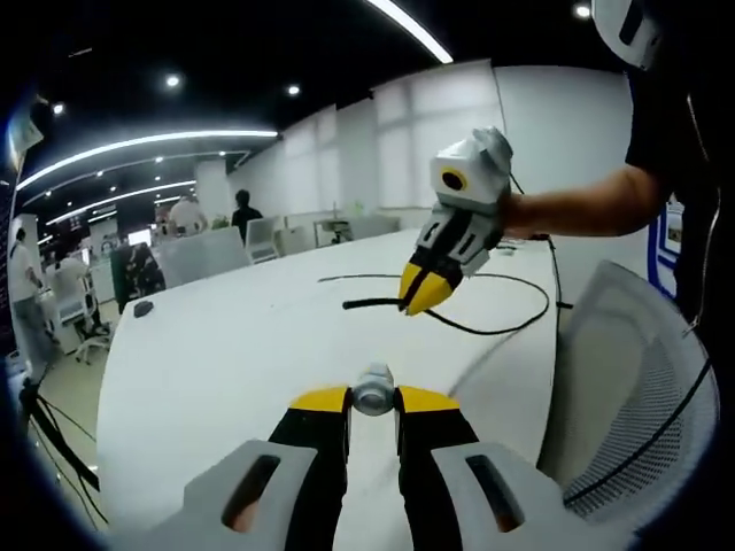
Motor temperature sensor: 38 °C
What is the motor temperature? 38 °C
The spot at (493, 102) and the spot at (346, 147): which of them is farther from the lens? spot at (346, 147)
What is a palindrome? A palindrome is a word or phrase that reads the same forwards and backwards.
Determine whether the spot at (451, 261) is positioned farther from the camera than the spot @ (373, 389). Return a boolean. true
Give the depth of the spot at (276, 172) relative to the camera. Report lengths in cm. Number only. 454.9
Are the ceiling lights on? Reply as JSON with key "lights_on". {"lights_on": true}
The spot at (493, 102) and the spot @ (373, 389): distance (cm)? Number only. 297.7
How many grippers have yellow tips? Two
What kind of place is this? An office
